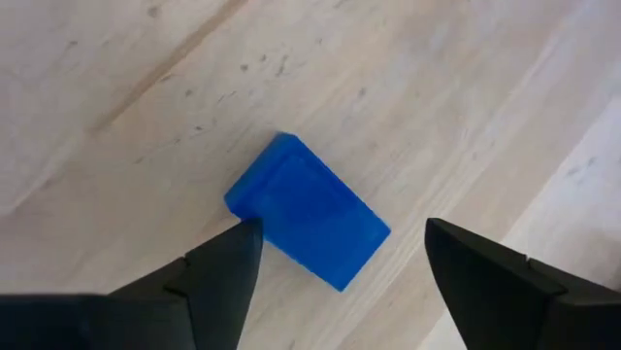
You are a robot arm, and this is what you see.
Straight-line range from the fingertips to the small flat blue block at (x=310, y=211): 1.6 centimetres.
